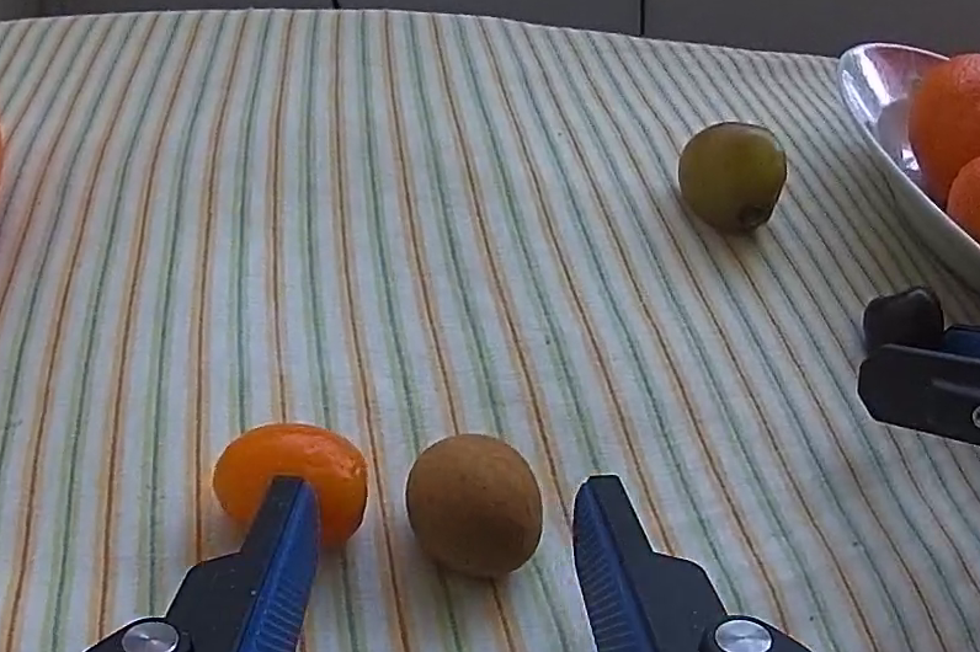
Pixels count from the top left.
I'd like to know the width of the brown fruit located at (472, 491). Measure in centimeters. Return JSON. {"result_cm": 2.4}
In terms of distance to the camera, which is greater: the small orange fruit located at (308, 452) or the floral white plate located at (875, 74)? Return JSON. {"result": "floral white plate"}
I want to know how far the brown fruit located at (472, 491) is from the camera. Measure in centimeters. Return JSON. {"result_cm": 12.7}
